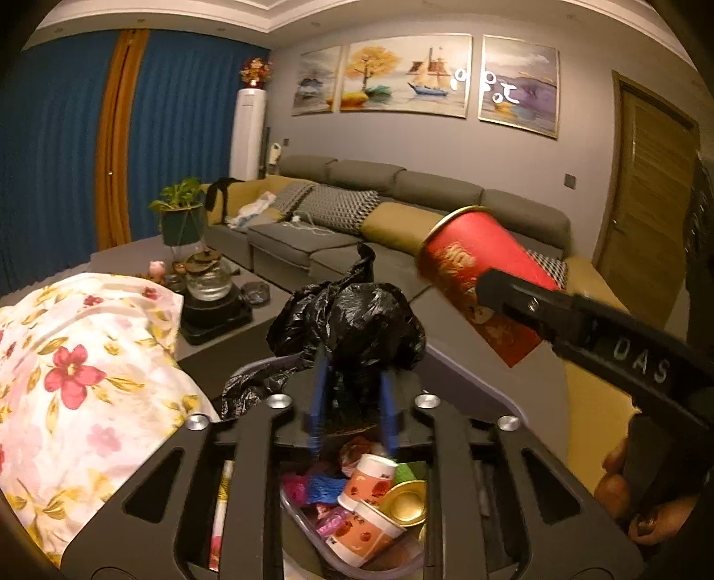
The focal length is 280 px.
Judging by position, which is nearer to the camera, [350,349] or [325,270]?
[350,349]

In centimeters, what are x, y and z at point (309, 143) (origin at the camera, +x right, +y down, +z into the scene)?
(-45.0, -142.4, 247.8)

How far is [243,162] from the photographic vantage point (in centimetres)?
260.0

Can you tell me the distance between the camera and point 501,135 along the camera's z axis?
4.931ft

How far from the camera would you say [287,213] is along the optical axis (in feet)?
6.575

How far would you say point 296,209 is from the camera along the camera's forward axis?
203.7cm

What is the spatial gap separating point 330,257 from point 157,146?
2.273 meters

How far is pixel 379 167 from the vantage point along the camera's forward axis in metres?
1.975

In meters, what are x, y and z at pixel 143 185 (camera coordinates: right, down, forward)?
(-2.097, -0.985, 1.972)

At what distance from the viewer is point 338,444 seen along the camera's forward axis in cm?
36.1

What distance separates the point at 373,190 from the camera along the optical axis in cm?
199.0

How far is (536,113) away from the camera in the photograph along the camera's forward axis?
1.290 m

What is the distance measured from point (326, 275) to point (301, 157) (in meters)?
1.618

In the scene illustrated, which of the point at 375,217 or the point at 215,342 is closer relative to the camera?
the point at 215,342

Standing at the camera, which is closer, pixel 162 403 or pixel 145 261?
pixel 162 403

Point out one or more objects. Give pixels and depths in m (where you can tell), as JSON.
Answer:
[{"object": "bin", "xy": [482, 393], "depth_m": 0.249}, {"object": "tilted red cup", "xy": [473, 275]}, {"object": "knotted black bag", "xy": [353, 326], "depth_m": 0.098}]

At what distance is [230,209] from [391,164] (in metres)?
1.436

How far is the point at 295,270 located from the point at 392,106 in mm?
1569
